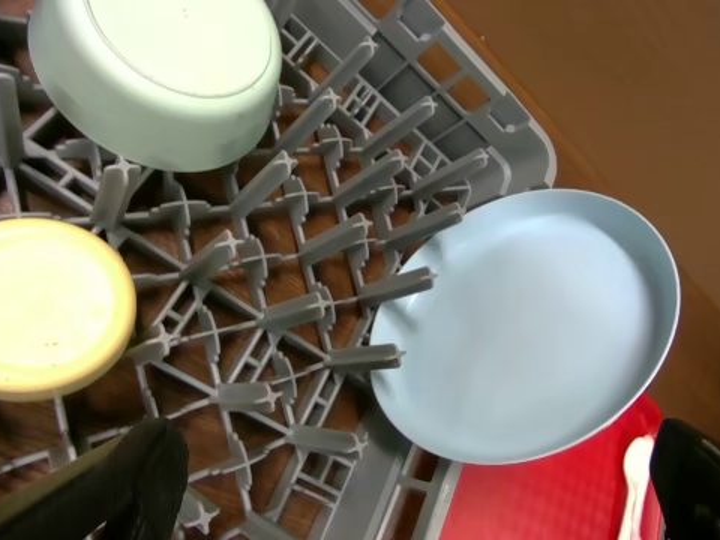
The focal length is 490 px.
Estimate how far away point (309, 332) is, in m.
0.333
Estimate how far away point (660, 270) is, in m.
0.254
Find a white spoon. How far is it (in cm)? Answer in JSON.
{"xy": [639, 449], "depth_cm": 51.7}
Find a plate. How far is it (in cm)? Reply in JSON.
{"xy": [533, 338], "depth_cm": 28.1}
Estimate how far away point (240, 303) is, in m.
0.302
